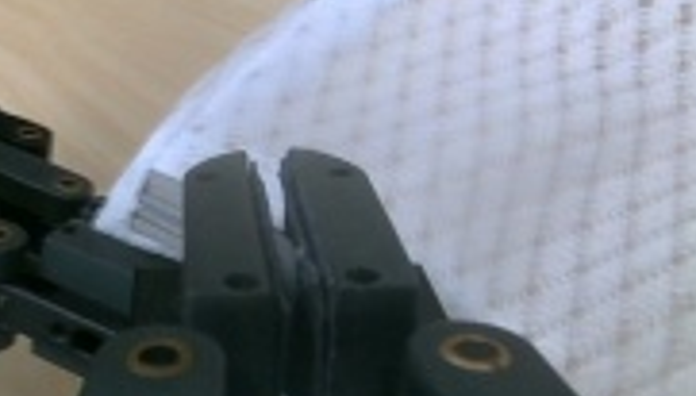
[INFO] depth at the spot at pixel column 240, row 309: 7.4 cm
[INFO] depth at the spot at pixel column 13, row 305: 10.8 cm
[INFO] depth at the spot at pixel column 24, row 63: 30.7 cm
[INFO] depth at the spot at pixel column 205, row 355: 6.8 cm
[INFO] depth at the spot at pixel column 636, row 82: 16.1 cm
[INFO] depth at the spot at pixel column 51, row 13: 31.0 cm
